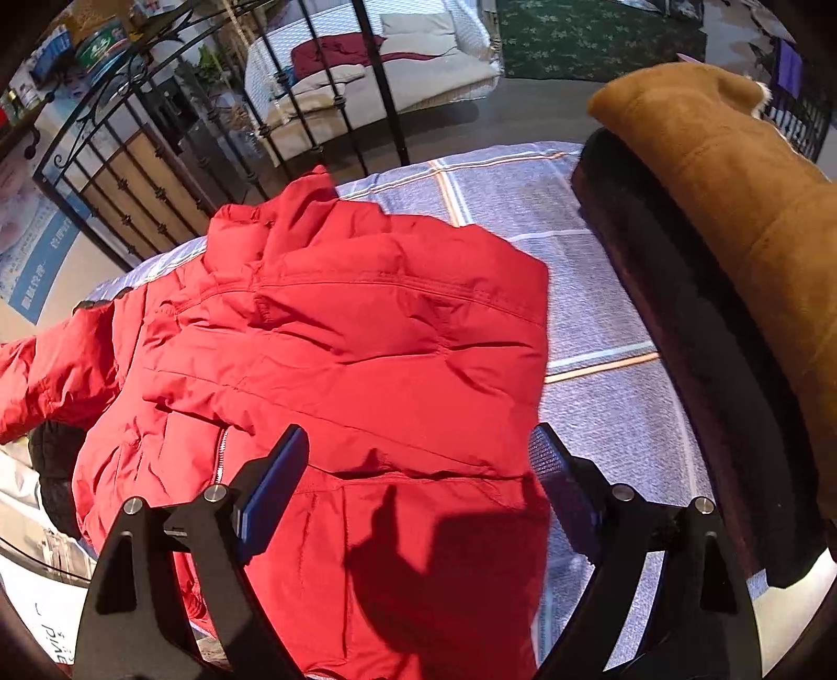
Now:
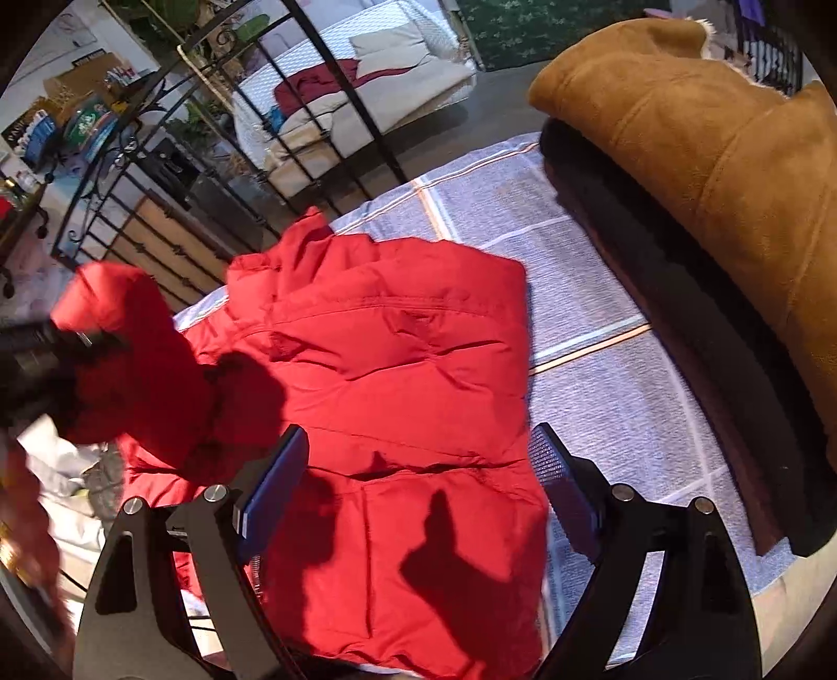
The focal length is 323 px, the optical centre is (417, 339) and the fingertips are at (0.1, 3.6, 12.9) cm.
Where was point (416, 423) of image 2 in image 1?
[422, 423]
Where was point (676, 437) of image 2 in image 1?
[672, 467]
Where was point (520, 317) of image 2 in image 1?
[544, 322]
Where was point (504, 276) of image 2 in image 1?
[537, 276]
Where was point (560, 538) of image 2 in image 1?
[554, 558]
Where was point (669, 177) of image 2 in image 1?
[727, 218]
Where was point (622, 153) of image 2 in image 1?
[683, 182]
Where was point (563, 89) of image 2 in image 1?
[634, 106]
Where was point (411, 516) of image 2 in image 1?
[402, 525]
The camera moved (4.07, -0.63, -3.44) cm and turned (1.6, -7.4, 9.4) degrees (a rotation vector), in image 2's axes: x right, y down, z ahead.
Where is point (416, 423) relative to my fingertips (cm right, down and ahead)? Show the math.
In image 1: (422, 423)
Lens distortion: small
Corrected for the turn = (422, 423) rotated by (-1.6, 7.4, -9.4) degrees = (479, 428)
Shift in x = 479 - 416 = 63 px
Pixels from centre = 479 - 417 = 62 px
Depth = (focal length * move right - pixels from centre * move ahead) / shift = (323 * 4.07 - 62 * (-3.44)) / 63 = (1314.61 - (-213.28)) / 63 = 1527.89 / 63 = 24.3 cm
Right of the camera ~ -0.1 cm
Down from the camera ~ 6.6 cm
From the fingertips = (right, down, depth) - fingertips = (-0.1, 6.6, 24.3) - (0.1, 3.6, 12.9) = (-0.2, 3.0, 11.4) cm
Would the fingertips close on that exact spot? no
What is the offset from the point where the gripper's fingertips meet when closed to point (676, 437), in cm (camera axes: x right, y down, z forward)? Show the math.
In image 1: (672, 467)
Lens distortion: too large to triangulate
Depth ~ 19.4 cm
Right of the camera ~ 21.5 cm
Down from the camera ~ 8.2 cm
From the fingertips = (right, down, depth) - fingertips = (21.5, 8.2, 19.4) - (0.1, 3.6, 12.9) = (21.4, 4.6, 6.5) cm
Would the fingertips close on that exact spot? no
